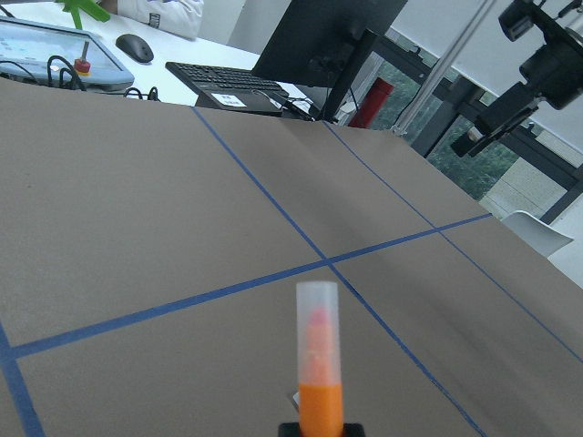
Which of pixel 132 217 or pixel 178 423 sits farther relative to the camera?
pixel 132 217

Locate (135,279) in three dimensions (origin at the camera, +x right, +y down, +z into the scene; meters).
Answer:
(-0.152, 0.058, 0.411)

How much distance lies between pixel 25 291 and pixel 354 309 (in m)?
0.364

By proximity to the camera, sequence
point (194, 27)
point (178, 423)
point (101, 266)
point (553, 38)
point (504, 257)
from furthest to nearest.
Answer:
point (194, 27), point (504, 257), point (553, 38), point (101, 266), point (178, 423)

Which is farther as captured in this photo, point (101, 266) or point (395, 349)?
point (395, 349)

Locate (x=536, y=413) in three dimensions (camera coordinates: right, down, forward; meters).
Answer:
(0.328, 0.260, 0.564)

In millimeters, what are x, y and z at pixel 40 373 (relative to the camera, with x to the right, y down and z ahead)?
(-181, 111, 304)

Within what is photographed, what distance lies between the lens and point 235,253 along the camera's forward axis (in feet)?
1.695

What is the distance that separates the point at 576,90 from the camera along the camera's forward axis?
0.467m

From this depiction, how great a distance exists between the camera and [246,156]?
28.77 inches

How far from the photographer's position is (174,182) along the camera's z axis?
567mm

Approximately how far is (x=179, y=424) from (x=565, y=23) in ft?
1.876

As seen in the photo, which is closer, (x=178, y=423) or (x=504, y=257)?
(x=178, y=423)

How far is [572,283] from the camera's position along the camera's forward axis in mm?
1069

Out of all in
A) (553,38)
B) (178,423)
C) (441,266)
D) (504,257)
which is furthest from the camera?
(504,257)

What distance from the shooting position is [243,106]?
3.300 ft

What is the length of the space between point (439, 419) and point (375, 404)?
0.087 metres

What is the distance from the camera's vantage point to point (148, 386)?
33.7cm

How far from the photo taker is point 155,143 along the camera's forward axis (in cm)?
61.8

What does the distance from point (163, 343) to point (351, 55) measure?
0.995 metres

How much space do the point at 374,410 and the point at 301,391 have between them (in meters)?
0.316

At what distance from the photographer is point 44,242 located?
392mm

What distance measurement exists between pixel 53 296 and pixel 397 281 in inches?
18.56
